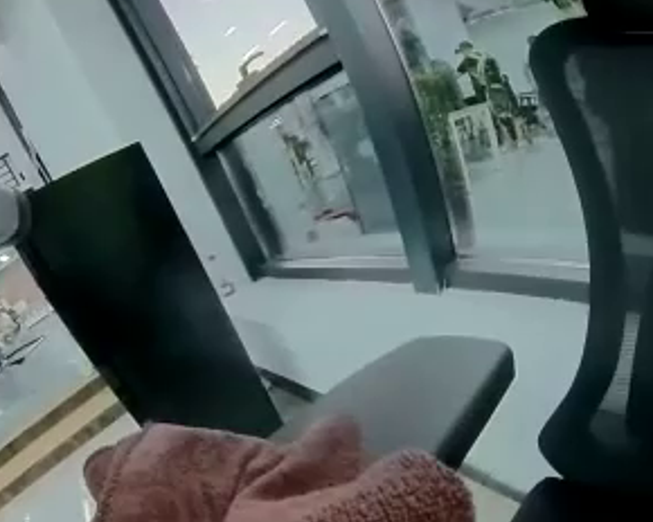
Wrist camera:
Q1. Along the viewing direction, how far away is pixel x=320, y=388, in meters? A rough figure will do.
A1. about 1.13 m

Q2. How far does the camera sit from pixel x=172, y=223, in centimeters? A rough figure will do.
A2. about 87 cm

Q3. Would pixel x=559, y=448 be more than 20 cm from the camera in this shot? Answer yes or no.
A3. yes

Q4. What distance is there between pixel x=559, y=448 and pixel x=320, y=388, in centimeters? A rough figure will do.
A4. about 86 cm

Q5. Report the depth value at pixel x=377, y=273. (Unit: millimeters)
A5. about 1118 mm

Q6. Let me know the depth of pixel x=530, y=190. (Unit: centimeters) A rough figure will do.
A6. about 80 cm

